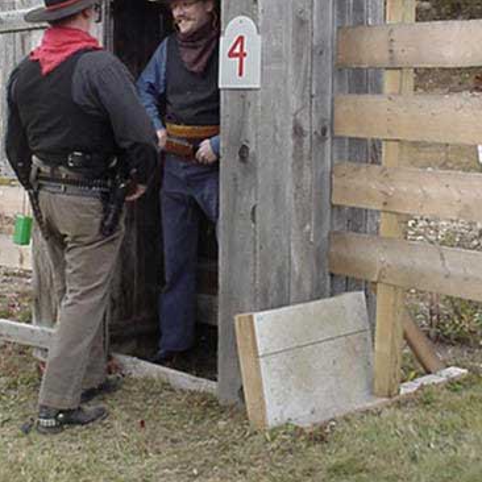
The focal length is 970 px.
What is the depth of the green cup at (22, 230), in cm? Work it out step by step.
Edges: (23, 214), (21, 245)
Real span ≈ 15.8 cm
Apparent span = √((23 - 21)² + (245 - 214)²) = 31 px
Distance = focal length × real span / apparent span = 970 × 15.8 / 31 = 494.4 cm
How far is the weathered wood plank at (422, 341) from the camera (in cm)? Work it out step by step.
Edges: (404, 311), (440, 371)
Real span ≈ 32.9 cm
Apparent span = √((440 - 404)² + (371 - 311)²) = 70 px
Distance = focal length × real span / apparent span = 970 × 32.9 / 70 = 455.9 cm
